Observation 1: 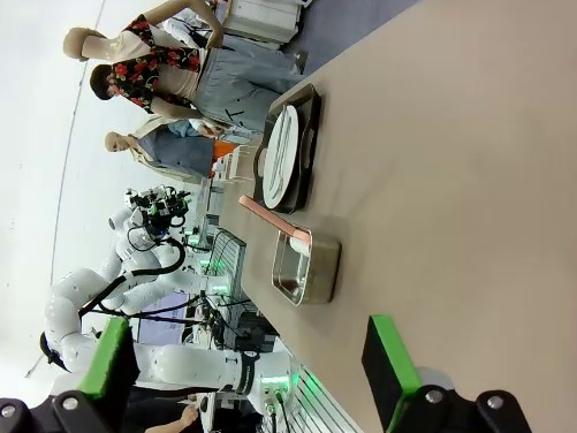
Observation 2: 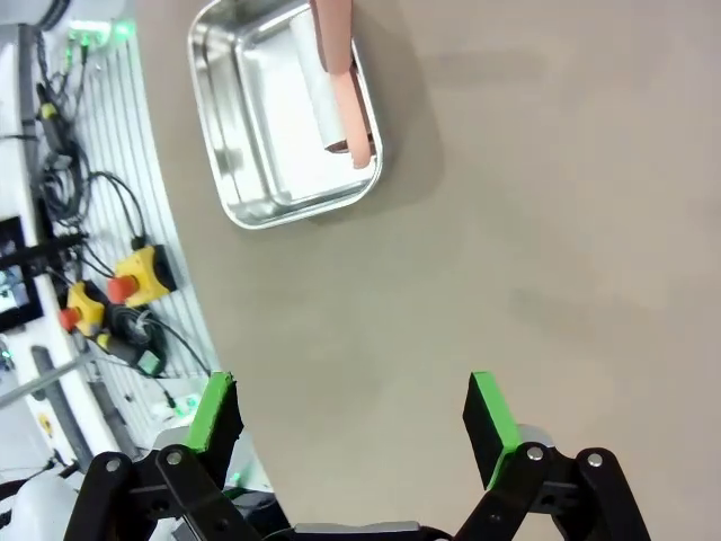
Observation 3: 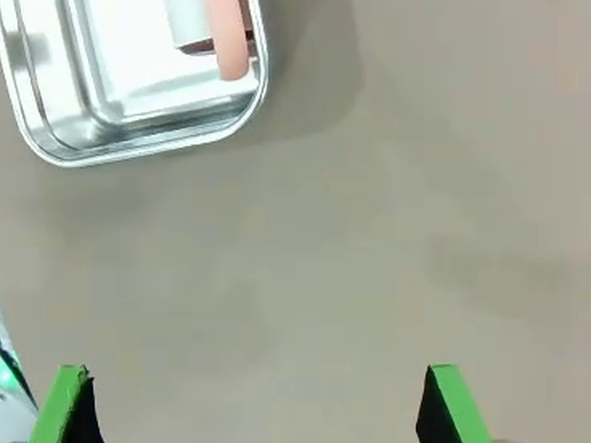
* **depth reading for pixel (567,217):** 26.1cm.
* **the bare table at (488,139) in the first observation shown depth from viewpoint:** 38.4cm.
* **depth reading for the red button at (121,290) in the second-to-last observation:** 51.4cm.
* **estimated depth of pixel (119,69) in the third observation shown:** 28.8cm.
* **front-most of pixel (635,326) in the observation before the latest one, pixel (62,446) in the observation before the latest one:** Pixel (635,326) in the observation before the latest one.
